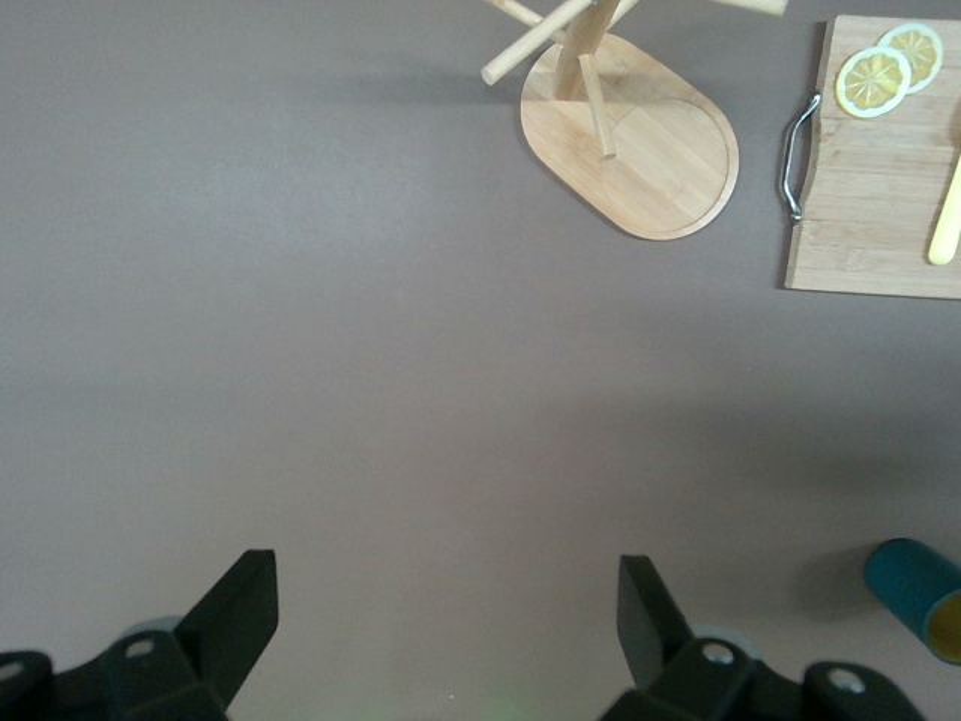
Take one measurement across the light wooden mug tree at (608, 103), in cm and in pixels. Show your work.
Real size ≈ 13.8 cm
Edge pixels: (537, 157), (661, 63)
Size in the image = √((661 - 537)² + (157 - 63)²) = 156 px
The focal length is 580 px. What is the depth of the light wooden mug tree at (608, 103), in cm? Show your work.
Depth = focal length · real size / size in the image = 580 · 13.8 / 156 = 51.3 cm
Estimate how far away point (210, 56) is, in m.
0.543
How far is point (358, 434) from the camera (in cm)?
61.3
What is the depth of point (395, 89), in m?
0.544
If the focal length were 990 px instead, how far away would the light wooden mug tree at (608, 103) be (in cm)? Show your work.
Depth = focal length · real size / size in the image = 990 · 13.8 / 156 = 87.6 cm
